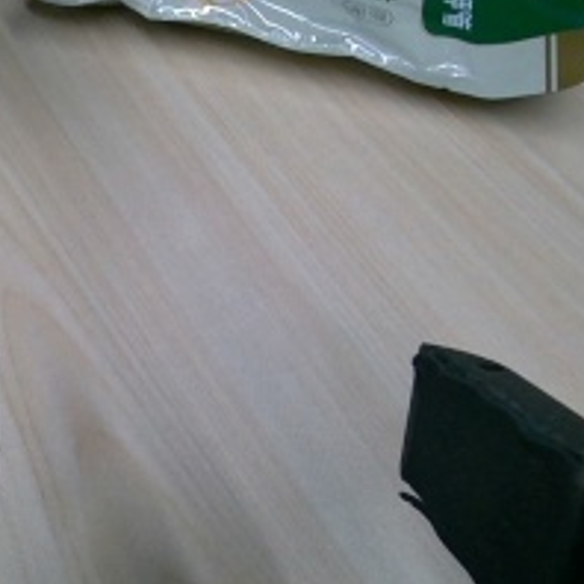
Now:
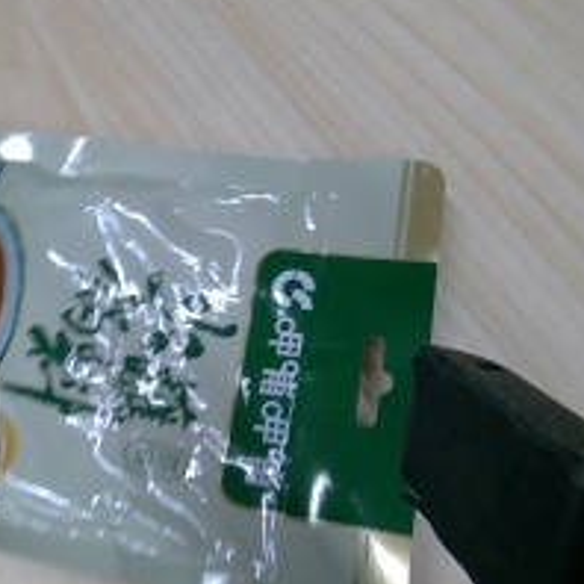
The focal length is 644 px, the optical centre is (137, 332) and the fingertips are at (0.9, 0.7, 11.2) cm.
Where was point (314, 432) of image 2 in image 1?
out of view
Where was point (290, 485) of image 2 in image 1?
[478, 29]
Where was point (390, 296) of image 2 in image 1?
out of view
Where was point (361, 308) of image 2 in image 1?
out of view
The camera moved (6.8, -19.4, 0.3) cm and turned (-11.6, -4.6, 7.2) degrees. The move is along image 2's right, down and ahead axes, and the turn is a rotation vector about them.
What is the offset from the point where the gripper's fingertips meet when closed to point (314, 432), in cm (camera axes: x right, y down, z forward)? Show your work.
Same point in image 1: out of view, so can't triangulate
Depth ~ 16.9 cm
Right of the camera = (x - centre x) * depth / focal length = (314 - 137) * 16.9 / 644 = 4.6 cm
Down from the camera = (y - centre y) * depth / focal length = (432 - 332) * 16.9 / 644 = 2.6 cm
From the fingertips = (right, down, depth) - fingertips = (4.6, 2.6, 16.9) - (0.9, 0.7, 11.2) = (3.7, 1.9, 5.7) cm
Between the fingers? no
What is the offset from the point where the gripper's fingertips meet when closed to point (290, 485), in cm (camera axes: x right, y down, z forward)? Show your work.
Same point in image 1: (478, 29)
Lens distortion: small
Without the rotation = (478, 29) rotated by (11.6, 4.6, -7.2) degrees = (544, -226)
Shift in y = -226 - 485 = -711 px
Pixels from centre = -226 - 332 = -558 px
Depth = (focal length * move down - pixels from centre * move ahead) / shift = (644 * (-19.4) - (-558) * 0.3) / (-711) = (-12493.6 - (-167.4)) / (-711) = -12326.2 / (-711) = 17.3 cm
Right of the camera = (x - centre x) * depth / focal length = (290 - 137) * 17.3 / 644 = 4.1 cm
Down from the camera = (y - centre y) * depth / focal length = (485 - 332) * 17.3 / 644 = 4.1 cm
From the fingertips = (right, down, depth) - fingertips = (4.1, 4.1, 17.3) - (0.9, 0.7, 11.2) = (3.2, 3.4, 6.1) cm
Between the fingers? no
